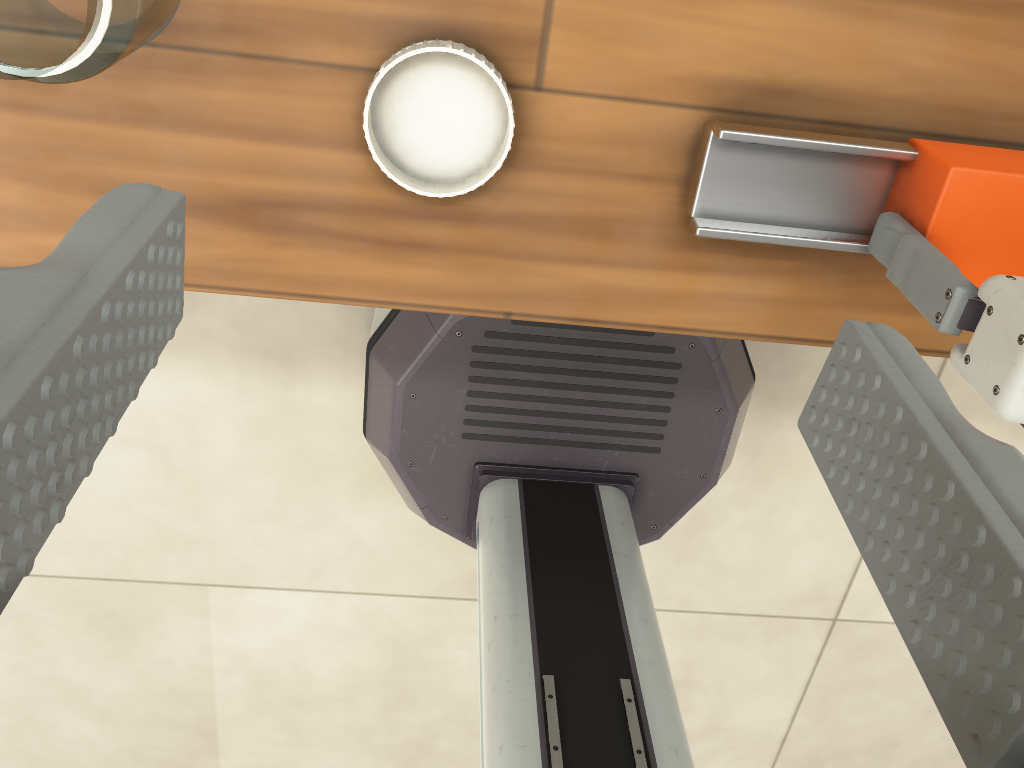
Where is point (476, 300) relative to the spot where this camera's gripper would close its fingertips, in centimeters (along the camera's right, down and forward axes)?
(-2.2, -3.9, 38.4)

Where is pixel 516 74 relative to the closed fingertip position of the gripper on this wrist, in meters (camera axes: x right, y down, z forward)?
(0.002, -0.149, 0.318)

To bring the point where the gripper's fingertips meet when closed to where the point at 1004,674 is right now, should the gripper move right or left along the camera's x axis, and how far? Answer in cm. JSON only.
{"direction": "right", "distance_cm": 5.3}

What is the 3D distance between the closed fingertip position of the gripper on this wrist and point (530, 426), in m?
1.046

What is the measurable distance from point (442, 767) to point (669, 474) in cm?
106.0

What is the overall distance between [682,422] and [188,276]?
0.808 metres

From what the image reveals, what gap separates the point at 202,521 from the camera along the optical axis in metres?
1.564

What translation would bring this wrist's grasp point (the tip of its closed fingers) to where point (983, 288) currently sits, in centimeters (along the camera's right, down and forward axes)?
(20.0, -3.0, 23.7)

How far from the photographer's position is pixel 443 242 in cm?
51.0

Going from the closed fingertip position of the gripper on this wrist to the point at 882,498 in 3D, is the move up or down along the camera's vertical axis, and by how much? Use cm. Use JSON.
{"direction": "down", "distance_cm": 2.7}

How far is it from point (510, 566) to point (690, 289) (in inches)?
23.80

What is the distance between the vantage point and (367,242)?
507mm

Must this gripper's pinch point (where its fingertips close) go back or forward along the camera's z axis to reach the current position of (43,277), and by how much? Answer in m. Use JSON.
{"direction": "back", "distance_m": 0.042}

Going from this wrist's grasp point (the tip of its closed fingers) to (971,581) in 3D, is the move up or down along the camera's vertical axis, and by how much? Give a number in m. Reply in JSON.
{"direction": "down", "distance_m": 0.034}

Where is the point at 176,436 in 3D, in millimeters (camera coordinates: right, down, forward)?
(-549, 86, 1471)

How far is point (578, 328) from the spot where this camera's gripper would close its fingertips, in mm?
977

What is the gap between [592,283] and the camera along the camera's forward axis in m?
0.527

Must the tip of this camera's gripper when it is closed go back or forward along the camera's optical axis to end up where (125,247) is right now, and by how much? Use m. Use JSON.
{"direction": "back", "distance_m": 0.030}

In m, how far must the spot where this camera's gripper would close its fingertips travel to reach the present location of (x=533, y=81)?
0.352

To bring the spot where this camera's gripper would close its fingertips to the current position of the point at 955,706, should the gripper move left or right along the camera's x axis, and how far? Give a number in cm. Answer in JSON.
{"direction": "right", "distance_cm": 5.0}
